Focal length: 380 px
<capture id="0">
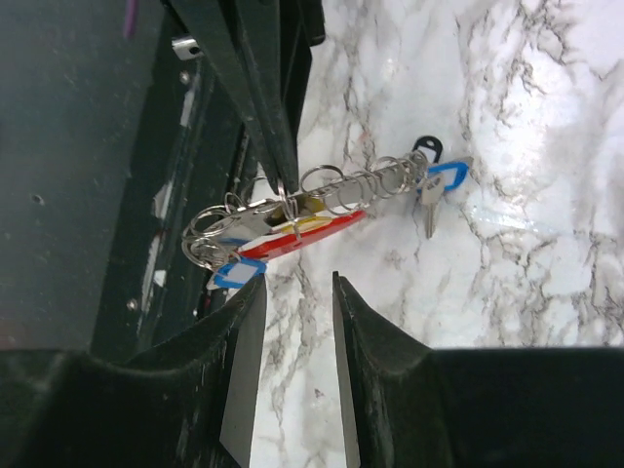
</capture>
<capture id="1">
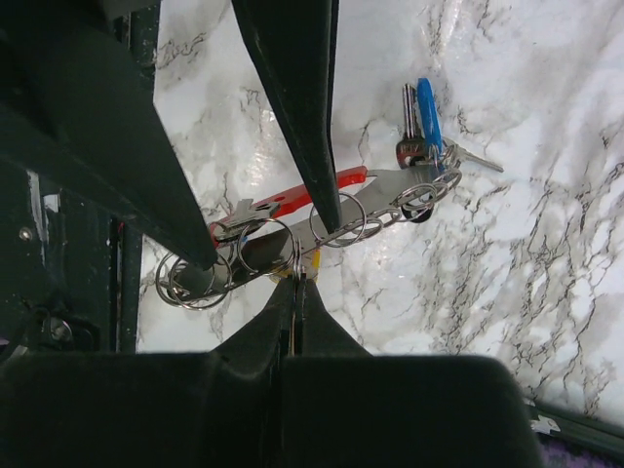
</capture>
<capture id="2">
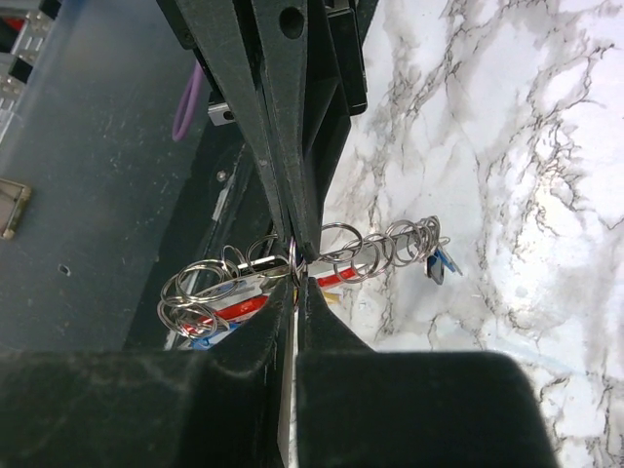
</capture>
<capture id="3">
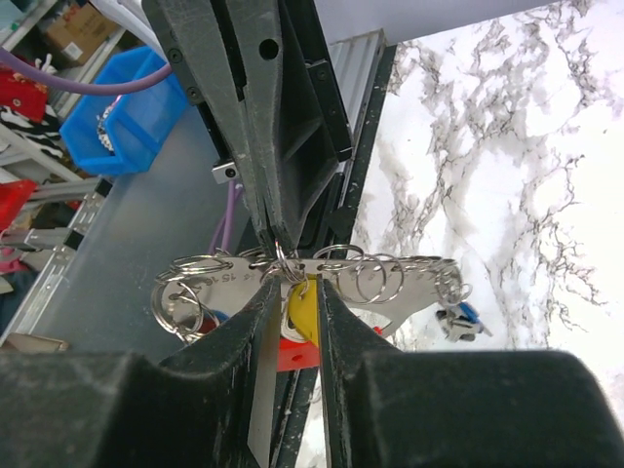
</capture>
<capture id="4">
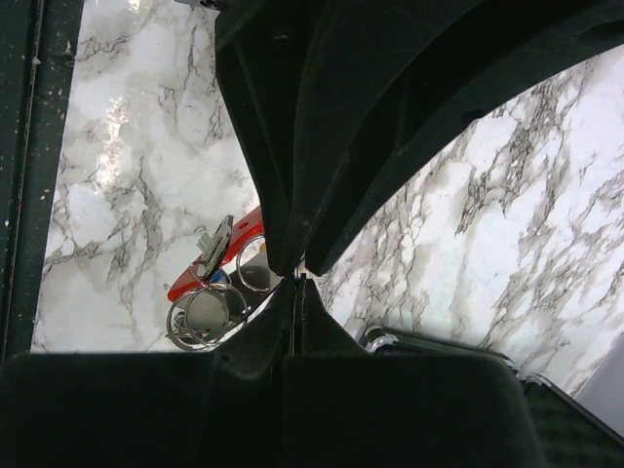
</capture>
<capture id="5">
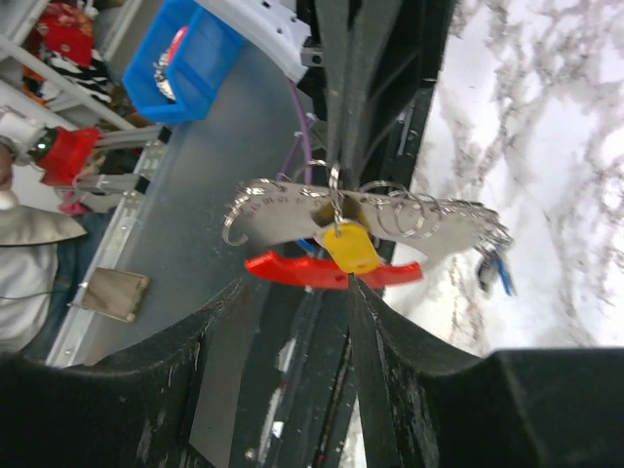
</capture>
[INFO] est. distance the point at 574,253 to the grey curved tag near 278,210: 302 millimeters.
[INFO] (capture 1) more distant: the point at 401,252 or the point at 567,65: The point at 401,252.
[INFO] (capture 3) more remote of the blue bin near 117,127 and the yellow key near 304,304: The blue bin.
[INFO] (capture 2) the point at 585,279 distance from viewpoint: 286 millimeters.
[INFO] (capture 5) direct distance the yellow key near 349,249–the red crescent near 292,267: 42 millimeters.
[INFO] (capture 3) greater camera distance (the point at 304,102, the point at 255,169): The point at 304,102.
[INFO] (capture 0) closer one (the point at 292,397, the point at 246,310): The point at 246,310.
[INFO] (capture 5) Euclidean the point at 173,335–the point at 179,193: 647 millimeters.
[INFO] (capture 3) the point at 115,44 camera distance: 2042 millimeters.
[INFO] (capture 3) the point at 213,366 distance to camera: 70 millimeters.
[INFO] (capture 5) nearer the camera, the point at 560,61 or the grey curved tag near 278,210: The grey curved tag near 278,210.
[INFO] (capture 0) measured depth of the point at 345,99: 331 millimeters.
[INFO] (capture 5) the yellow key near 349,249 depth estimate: 191 millimeters.
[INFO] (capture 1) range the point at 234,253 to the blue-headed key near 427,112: 148 millimeters.
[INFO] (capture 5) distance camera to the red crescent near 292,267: 219 millimeters.
